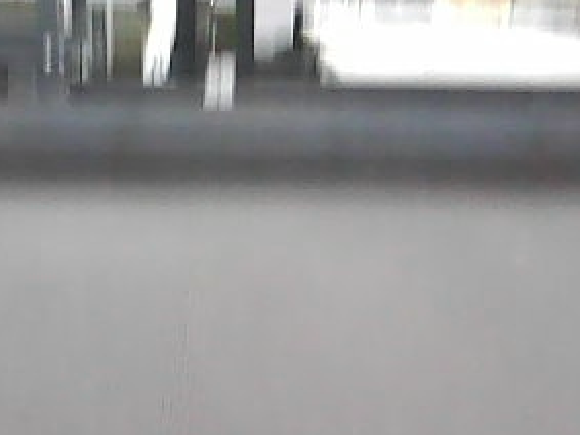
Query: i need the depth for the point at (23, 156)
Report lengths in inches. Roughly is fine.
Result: About 35 in
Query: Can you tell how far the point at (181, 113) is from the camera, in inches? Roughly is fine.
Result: About 35 in
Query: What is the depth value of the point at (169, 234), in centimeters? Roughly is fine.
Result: About 80 cm
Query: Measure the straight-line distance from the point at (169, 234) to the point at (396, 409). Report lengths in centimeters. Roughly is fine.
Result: About 32 cm
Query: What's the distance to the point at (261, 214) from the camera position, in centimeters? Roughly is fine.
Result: About 87 cm
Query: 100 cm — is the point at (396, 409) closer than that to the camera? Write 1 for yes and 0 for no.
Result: 1
